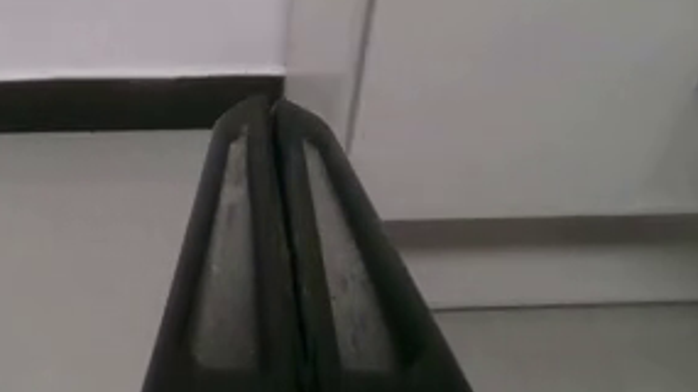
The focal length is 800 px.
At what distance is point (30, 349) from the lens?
2.476 feet

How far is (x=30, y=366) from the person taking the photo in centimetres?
74.4

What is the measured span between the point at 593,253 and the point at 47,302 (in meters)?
0.57

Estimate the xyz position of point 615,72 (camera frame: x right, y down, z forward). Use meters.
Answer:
(0.199, -0.096, 0.656)

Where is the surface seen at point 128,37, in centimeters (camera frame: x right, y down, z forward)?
(-25.5, -18.0, 88.1)

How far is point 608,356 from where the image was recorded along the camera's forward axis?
2.843 ft

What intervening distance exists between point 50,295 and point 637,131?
574mm

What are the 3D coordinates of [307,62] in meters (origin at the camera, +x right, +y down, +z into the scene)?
(-0.045, -0.131, 0.790)

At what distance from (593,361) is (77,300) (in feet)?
1.73

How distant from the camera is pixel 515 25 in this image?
1.970ft

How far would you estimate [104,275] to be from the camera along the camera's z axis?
2.695ft

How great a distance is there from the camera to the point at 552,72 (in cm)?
64.2

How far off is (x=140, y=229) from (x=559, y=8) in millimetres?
496

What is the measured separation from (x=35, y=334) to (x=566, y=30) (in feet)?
1.83

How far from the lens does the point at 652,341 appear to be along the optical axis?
88.6 centimetres

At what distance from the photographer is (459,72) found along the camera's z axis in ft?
2.04

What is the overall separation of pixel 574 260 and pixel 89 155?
55.3 centimetres

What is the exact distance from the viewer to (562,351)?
0.86 meters
